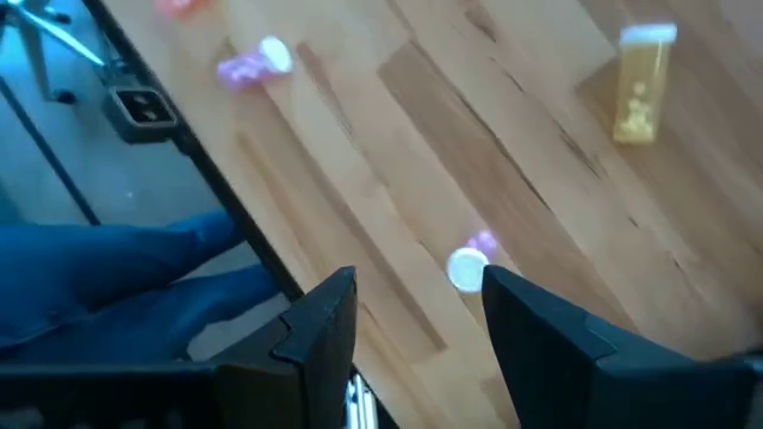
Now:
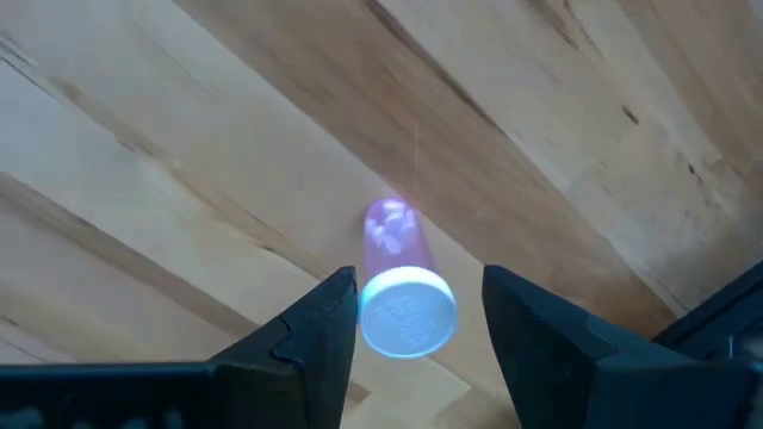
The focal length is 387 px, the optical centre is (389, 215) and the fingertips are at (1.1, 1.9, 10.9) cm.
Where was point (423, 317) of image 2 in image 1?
[474, 269]
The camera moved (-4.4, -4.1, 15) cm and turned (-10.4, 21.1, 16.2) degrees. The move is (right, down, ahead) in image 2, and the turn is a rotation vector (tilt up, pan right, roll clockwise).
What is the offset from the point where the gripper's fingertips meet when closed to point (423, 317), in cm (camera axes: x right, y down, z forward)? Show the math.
Match in image 1: (474, 269)
Lens distortion: small
With the camera's turn undone = (474, 269) rotated by (10.4, -21.1, -16.2) degrees = (333, 193)
Disparity in y = 193 - 317 = -124 px
Pixels from centre = 193 - 215 = -22 px
Depth = (focal length × move down - pixels from centre × move ahead) / disparity = (387 × (-4.1) - (-22) × 15) / (-124) = (-1586.7 - (-330)) / (-124) = -1256.7 / (-124) = 10.1 cm
Right of the camera = (x - centre x) × depth / focal length = (423 - 389) × 10.1 / 387 = 0.9 cm
Down from the camera = (y - centre y) × depth / focal length = (317 - 215) × 10.1 / 387 = 2.7 cm
From the fingertips = (right, down, depth) - fingertips = (0.9, 2.7, 10.1) - (1.1, 1.9, 10.9) = (-0.2, 0.8, -0.8) cm
If I closed now, would that point be between the fingertips? yes
